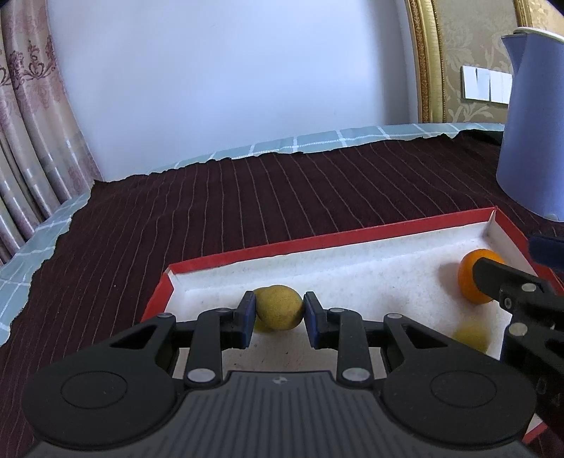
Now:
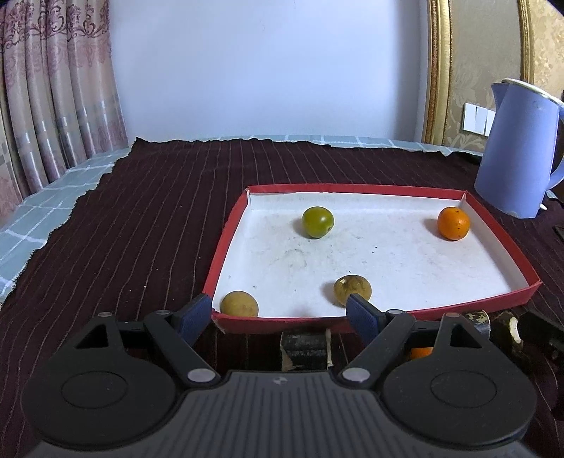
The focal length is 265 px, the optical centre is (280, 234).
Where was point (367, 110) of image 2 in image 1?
[349, 93]
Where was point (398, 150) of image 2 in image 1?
[391, 143]
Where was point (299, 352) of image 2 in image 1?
out of view
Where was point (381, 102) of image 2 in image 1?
[363, 81]
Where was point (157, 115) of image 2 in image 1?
[123, 143]
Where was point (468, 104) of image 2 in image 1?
[466, 67]
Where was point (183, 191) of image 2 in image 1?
[122, 259]
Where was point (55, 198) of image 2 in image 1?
[22, 270]
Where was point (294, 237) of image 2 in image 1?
hidden
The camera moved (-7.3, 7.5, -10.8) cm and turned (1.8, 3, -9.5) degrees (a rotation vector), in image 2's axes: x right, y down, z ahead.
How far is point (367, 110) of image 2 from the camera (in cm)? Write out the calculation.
Same point in image 1: (349, 93)
Lens distortion: too large to triangulate
Depth: about 78.7 cm
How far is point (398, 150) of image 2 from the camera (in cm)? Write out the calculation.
Same point in image 1: (391, 143)
Lens distortion: too large to triangulate
Depth: about 52.4 cm
